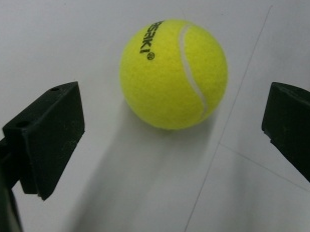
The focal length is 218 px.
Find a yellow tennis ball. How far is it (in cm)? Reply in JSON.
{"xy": [173, 74], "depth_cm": 10.7}
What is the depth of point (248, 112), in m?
0.175
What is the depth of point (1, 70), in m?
0.158
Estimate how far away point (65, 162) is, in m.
0.084
